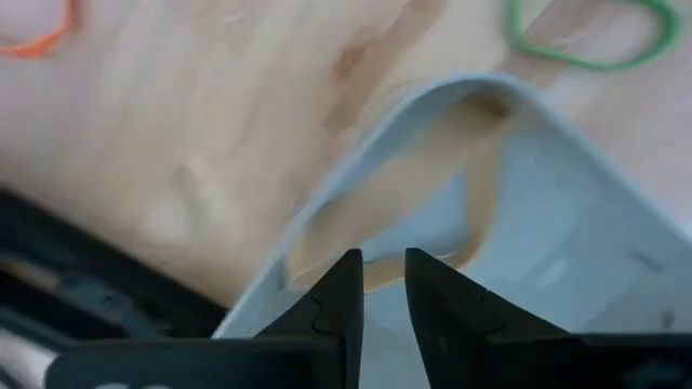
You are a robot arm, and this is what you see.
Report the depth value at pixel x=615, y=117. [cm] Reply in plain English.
Relative to the camera, pixel x=615, y=117 sits at a depth of 16.3 centimeters.
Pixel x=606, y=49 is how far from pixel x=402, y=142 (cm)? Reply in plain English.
Going straight from pixel x=402, y=142 to pixel x=606, y=49 covers 9.6 centimeters.
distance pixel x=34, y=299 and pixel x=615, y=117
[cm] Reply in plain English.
As the crow flies, pixel x=34, y=299 to pixel x=615, y=117 is 32.3 centimeters.
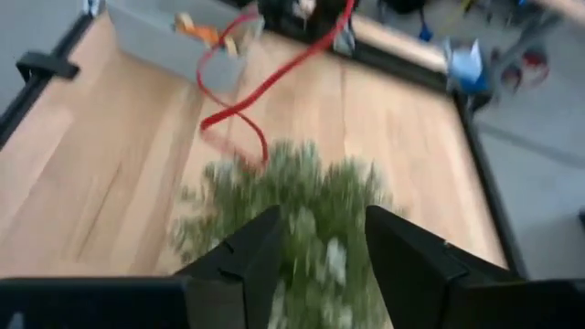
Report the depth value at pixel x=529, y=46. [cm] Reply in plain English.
Relative to the camera, pixel x=529, y=46 sits at a depth of 250.1 centimeters.
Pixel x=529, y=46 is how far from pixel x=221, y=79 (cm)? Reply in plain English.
Going straight from pixel x=221, y=79 to pixel x=529, y=46 covers 309.2 centimeters.
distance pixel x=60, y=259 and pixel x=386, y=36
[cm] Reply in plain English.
As the crow flies, pixel x=60, y=259 to pixel x=386, y=36 is 74.8 centimeters.
